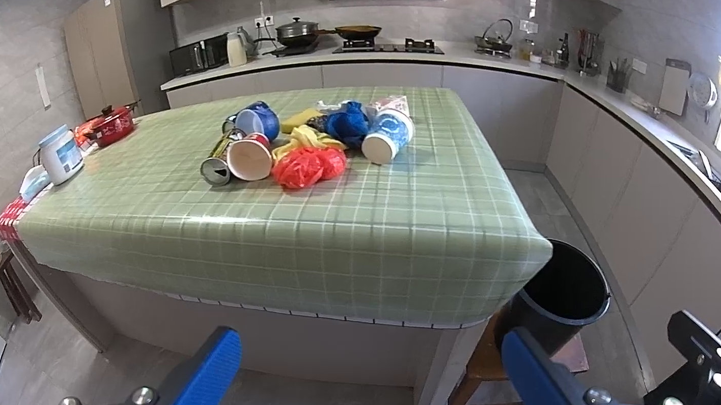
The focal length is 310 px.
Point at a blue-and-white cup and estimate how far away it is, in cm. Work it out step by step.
Position in the image: (389, 137)
Endpoints: (369, 127), (407, 144)
Size in the image = √((407 - 369)² + (144 - 127)²) = 42 px
Real size ≈ 5.7 cm
Distance = focal length × real size / size in the image = 310 × 5.7 / 42 = 42.1 cm
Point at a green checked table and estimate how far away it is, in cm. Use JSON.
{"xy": [327, 230], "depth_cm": 31.7}
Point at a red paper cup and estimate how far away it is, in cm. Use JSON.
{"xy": [249, 157], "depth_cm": 39.1}
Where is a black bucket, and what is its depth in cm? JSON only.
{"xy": [566, 291], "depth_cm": 60.5}
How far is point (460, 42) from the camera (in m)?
1.995
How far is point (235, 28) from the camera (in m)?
2.034
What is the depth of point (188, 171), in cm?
46.3
